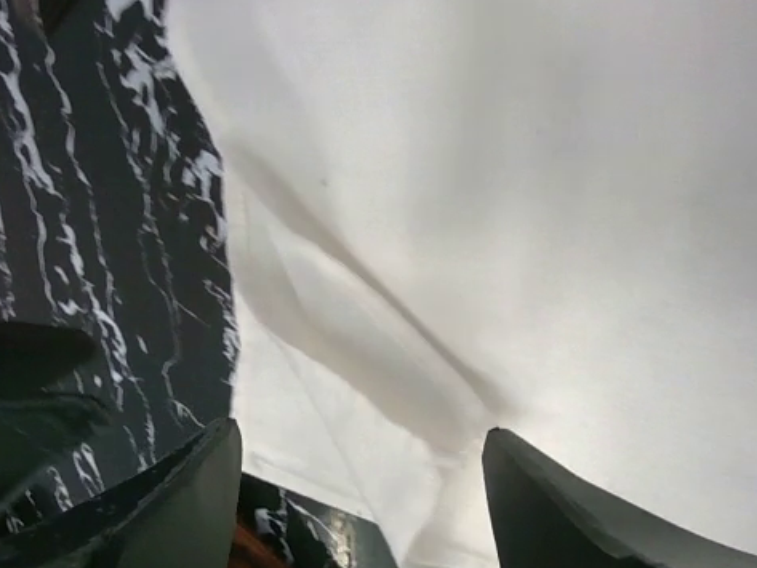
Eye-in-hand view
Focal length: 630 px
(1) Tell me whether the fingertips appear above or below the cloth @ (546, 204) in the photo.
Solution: below
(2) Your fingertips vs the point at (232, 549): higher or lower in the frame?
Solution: higher
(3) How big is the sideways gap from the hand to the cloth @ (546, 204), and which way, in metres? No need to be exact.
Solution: 0.06 metres right
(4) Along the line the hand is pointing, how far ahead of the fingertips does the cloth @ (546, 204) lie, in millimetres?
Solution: 90 millimetres
